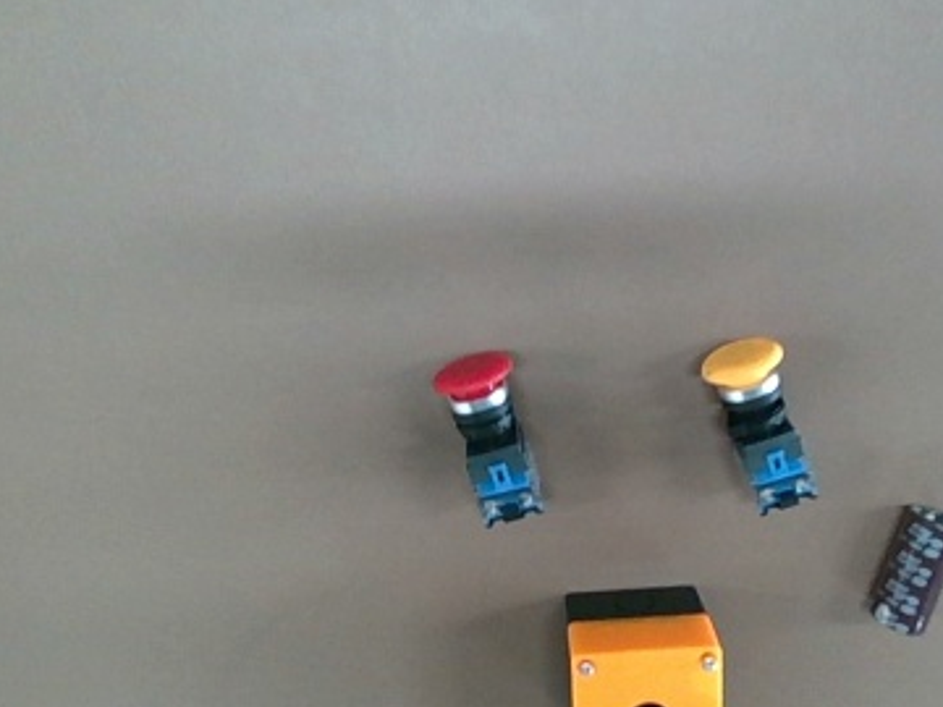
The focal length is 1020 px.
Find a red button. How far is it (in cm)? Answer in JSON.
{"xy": [480, 373], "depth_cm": 47.7}
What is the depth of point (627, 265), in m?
0.49
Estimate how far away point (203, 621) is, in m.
0.53
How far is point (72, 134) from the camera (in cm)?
46.2
